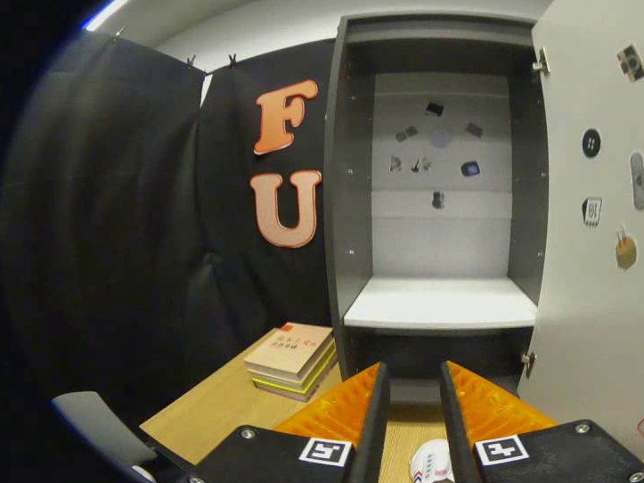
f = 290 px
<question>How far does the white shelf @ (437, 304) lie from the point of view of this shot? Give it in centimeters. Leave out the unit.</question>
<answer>46.1</answer>
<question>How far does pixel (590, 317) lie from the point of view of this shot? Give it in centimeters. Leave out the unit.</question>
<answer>20.6</answer>
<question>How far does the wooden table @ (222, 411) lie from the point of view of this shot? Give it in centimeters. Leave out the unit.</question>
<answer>57.6</answer>
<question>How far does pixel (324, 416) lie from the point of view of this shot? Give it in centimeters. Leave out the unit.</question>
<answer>9.8</answer>
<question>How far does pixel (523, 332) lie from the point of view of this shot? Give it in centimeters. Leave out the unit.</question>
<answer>43.3</answer>
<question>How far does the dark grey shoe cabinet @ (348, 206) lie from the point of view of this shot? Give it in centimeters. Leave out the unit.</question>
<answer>50.5</answer>
